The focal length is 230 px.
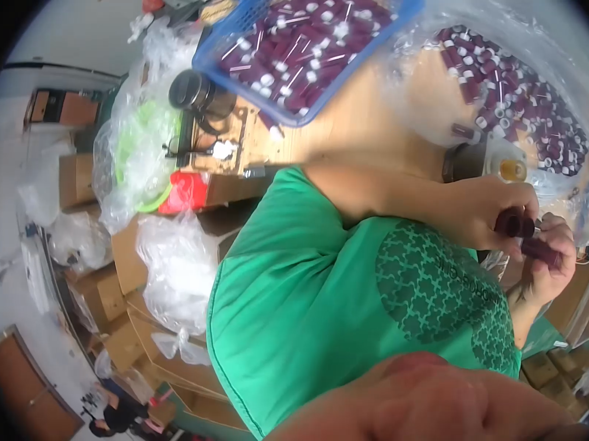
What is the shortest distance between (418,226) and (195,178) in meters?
0.491

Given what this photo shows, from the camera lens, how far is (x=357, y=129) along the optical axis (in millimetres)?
396

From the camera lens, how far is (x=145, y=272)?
82.5cm

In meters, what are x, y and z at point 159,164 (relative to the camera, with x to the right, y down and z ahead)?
(-0.354, -0.150, 0.502)

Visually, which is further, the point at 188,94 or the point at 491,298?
the point at 188,94

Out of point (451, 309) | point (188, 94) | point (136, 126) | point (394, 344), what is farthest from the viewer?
point (136, 126)

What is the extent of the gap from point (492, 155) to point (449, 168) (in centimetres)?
12.3

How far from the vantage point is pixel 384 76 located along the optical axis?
1.108 feet

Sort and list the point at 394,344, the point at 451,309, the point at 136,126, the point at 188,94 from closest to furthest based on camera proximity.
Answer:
the point at 394,344, the point at 451,309, the point at 188,94, the point at 136,126

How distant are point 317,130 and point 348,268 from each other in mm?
313

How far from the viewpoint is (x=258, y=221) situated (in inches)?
9.19

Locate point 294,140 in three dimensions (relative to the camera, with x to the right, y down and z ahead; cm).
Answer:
(-0.1, -15.7, 42.2)

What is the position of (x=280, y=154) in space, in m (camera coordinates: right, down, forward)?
(-0.029, -0.130, 0.434)

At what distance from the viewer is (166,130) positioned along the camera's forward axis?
0.479m

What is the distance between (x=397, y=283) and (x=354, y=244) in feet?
0.169

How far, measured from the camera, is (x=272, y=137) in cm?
43.0

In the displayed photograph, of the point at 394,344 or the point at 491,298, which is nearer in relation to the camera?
the point at 394,344

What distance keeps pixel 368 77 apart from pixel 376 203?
0.298 meters

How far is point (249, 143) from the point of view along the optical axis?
444mm

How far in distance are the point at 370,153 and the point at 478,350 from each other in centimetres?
36.5

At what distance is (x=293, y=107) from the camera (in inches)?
14.58

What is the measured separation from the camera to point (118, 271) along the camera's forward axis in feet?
2.324
